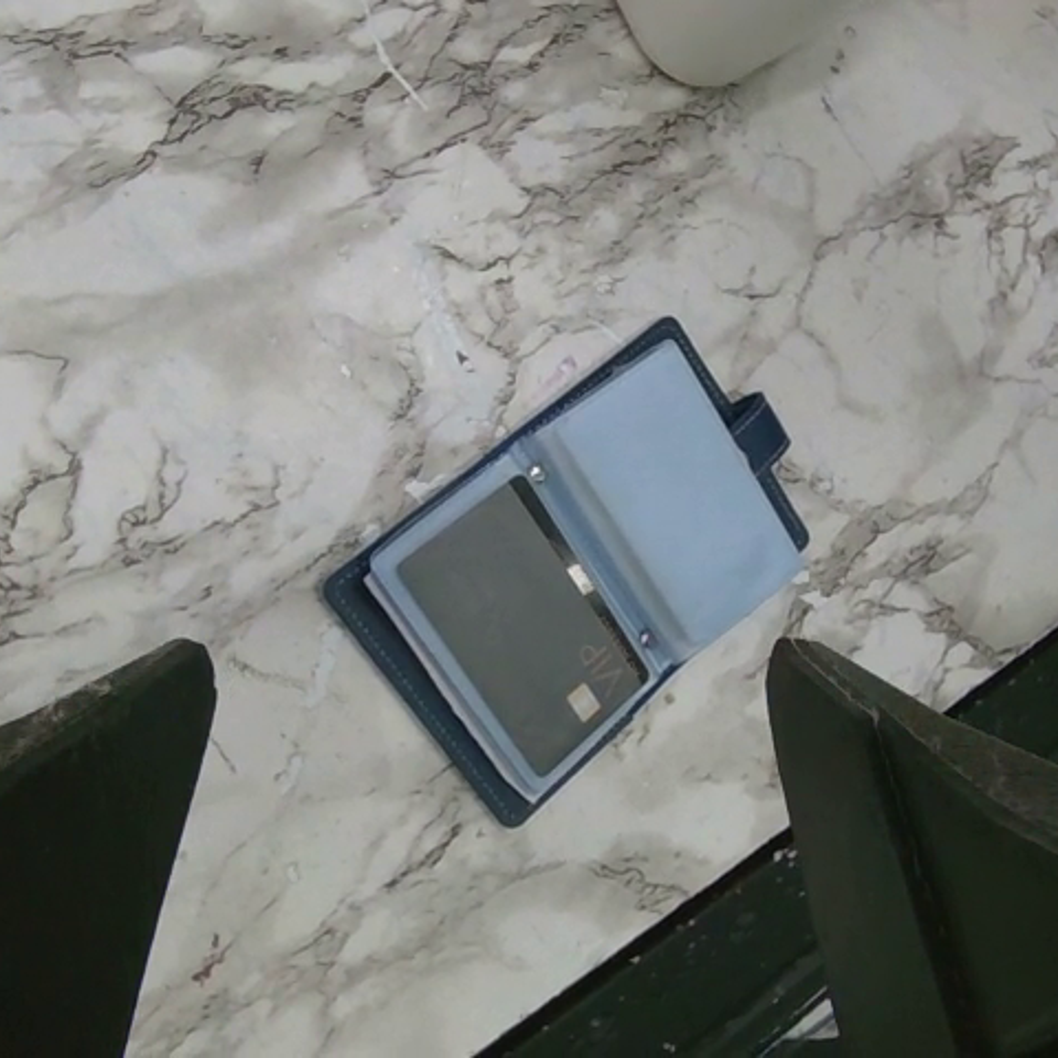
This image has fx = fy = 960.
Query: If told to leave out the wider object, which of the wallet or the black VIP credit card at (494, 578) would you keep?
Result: The black VIP credit card
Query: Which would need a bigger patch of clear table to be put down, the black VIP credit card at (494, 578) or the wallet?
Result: The wallet
